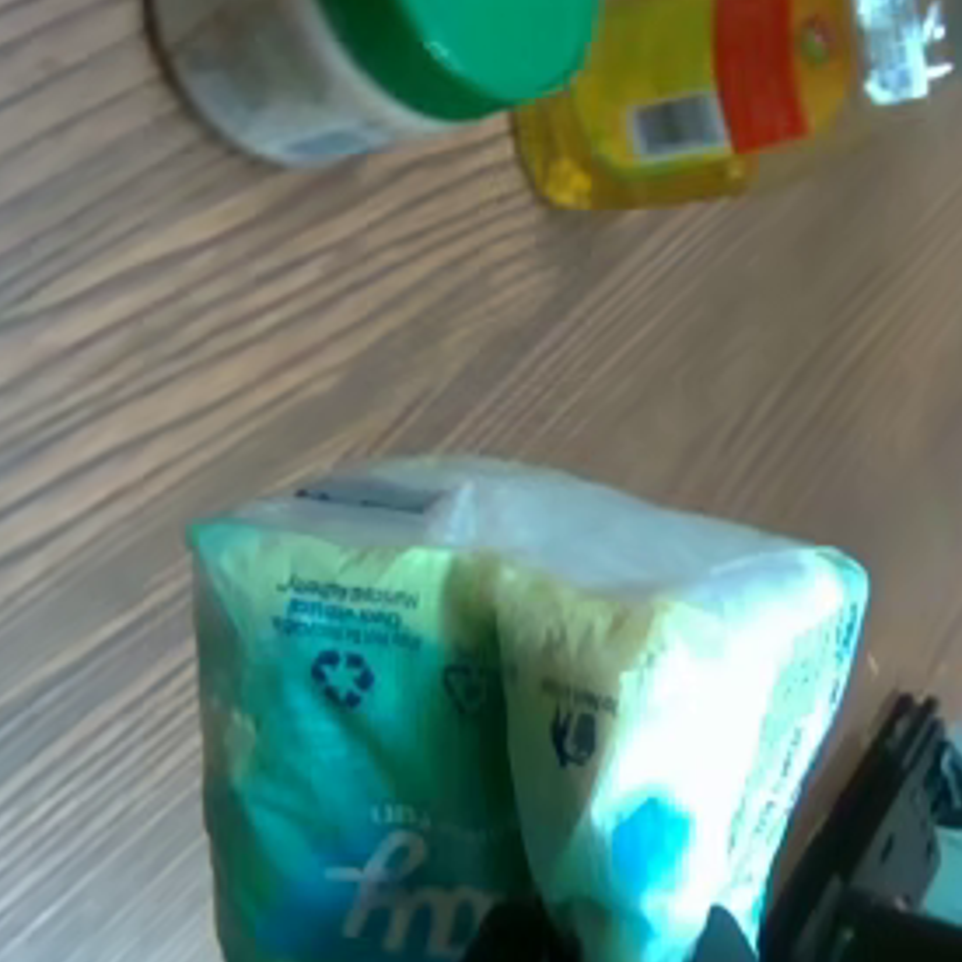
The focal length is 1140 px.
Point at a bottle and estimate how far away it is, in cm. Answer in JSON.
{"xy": [348, 36], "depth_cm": 22.7}
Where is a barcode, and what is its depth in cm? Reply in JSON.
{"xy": [673, 124], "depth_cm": 32.2}
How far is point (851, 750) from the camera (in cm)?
56.0
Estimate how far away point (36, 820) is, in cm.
25.5
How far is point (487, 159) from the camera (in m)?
0.349
